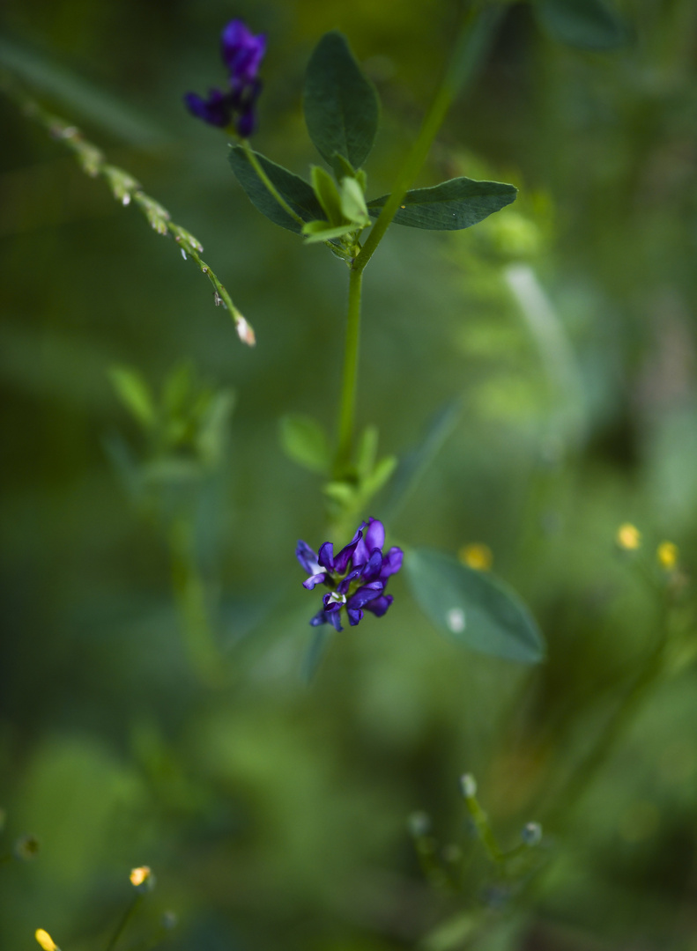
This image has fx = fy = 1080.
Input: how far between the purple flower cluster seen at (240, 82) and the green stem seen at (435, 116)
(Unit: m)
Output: Straight line: 0.037 metres.
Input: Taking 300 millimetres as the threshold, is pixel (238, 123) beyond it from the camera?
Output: no
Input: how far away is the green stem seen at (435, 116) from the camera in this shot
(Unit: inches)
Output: I'd estimate 6.8 inches.
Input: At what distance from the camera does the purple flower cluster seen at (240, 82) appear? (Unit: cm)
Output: Somewhere near 18.8 centimetres.
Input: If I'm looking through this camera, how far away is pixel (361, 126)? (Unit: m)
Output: Estimated at 0.184 metres.
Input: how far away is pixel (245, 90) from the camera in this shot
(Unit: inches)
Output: Roughly 7.4 inches from the viewpoint.
